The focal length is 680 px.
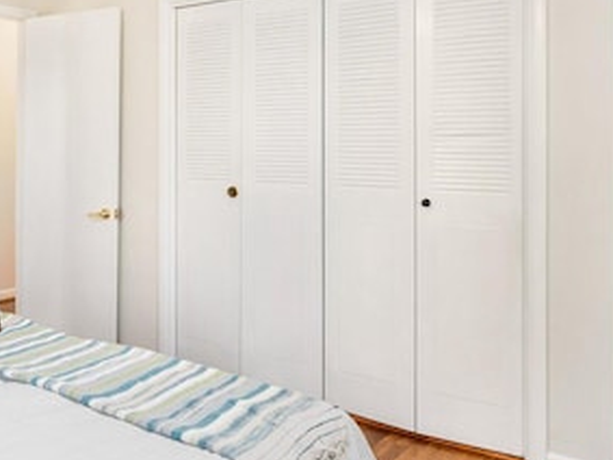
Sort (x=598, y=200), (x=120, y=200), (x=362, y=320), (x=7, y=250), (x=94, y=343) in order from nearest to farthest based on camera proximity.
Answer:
(x=94, y=343)
(x=598, y=200)
(x=362, y=320)
(x=120, y=200)
(x=7, y=250)

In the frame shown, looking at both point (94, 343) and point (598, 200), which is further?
point (598, 200)

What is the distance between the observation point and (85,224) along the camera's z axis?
383 centimetres

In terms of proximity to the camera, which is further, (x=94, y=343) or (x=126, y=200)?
(x=126, y=200)

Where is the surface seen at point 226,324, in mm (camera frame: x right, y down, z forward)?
(-429, 484, 3589)

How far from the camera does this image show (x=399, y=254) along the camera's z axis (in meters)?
3.11

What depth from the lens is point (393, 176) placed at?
10.1 feet

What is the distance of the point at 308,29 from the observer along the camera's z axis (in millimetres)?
3223

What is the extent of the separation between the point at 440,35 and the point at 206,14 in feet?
4.12

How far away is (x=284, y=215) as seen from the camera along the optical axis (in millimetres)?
3374

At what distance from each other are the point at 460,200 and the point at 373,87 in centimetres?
62

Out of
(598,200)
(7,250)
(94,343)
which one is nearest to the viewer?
(94,343)

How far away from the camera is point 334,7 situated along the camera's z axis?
10.3ft

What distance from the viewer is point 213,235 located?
3.58 meters

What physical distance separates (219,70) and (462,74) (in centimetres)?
124

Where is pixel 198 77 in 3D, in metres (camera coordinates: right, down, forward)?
(-0.58, -0.81, 3.55)

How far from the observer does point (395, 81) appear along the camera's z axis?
304 centimetres

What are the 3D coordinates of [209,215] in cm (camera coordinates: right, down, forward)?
(-52, -8, 358)

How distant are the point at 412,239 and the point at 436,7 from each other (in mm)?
990

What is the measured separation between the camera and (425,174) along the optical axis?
3.02m

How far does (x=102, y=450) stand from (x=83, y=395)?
0.29 m

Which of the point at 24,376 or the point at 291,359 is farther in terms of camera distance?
the point at 291,359

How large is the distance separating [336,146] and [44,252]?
1.93 m
